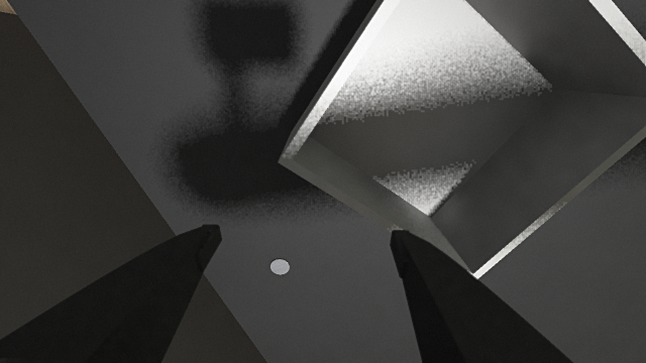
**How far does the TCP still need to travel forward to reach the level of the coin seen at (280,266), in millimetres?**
103 millimetres

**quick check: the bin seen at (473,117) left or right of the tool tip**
right

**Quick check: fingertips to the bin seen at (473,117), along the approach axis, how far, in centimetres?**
11.6 centimetres

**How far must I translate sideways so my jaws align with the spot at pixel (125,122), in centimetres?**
left by 15.4 centimetres

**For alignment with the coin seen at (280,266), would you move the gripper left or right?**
left

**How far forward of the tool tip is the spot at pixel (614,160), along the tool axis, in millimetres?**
44 millimetres

